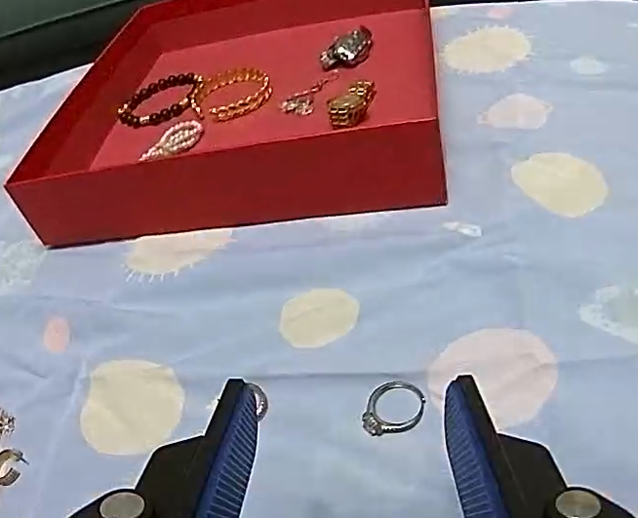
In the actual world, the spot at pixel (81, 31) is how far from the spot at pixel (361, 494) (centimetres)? 111 cm.
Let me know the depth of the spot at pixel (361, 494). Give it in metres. 0.19 m.
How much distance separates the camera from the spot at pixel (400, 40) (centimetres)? 41 cm.
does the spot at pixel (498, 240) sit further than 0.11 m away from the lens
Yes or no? Yes.
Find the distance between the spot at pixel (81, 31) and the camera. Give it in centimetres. 105 cm.
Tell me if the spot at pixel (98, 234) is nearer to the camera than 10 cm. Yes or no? No.
